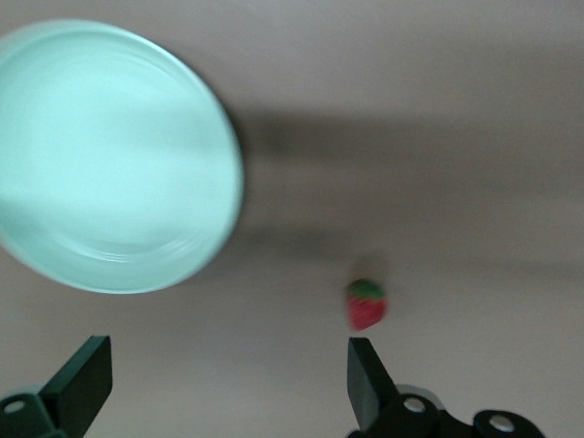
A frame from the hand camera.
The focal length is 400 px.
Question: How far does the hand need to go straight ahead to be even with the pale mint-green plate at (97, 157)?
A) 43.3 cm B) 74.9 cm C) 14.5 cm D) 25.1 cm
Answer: C

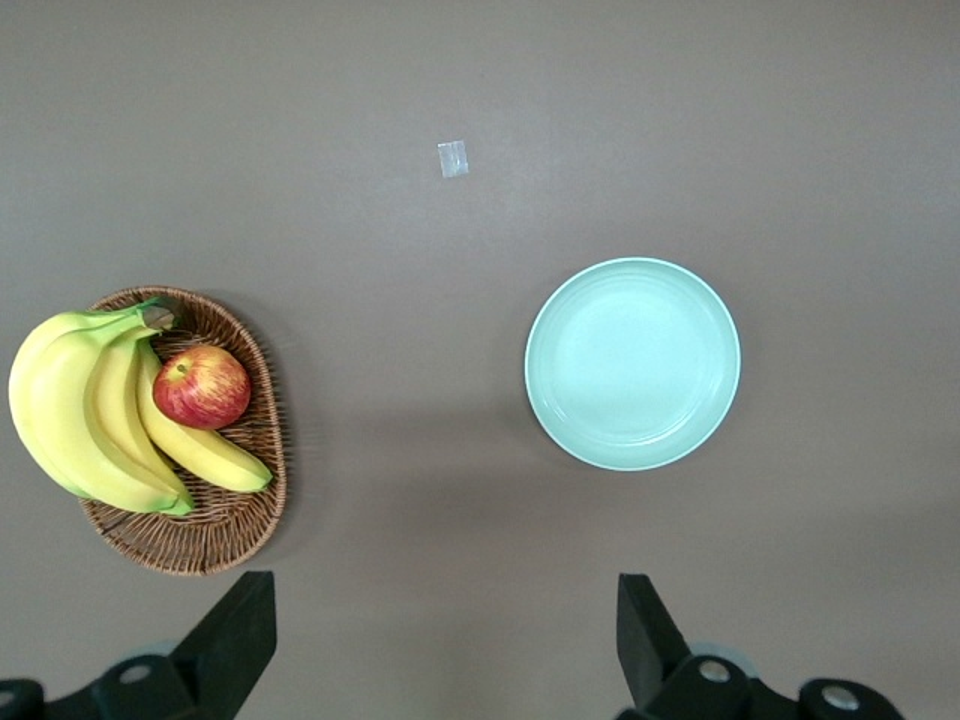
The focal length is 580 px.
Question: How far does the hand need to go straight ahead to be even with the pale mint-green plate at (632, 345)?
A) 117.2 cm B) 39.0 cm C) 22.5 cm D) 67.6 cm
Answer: B

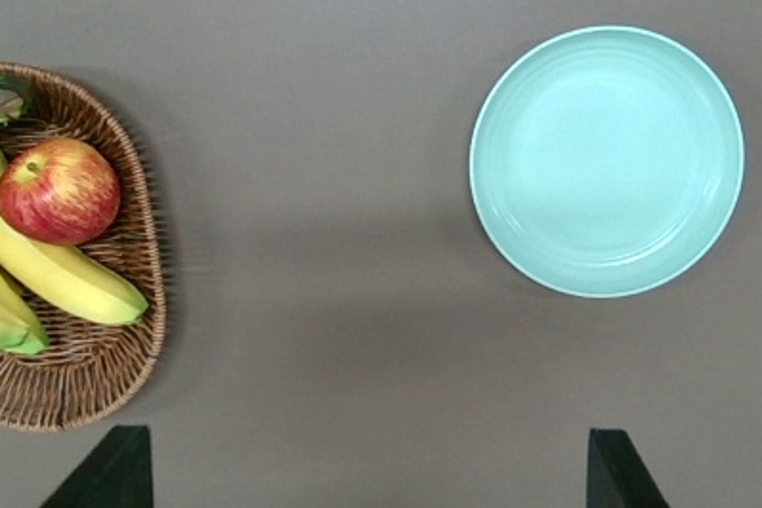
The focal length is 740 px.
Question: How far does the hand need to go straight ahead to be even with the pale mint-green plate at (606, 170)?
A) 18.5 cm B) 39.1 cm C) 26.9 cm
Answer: B

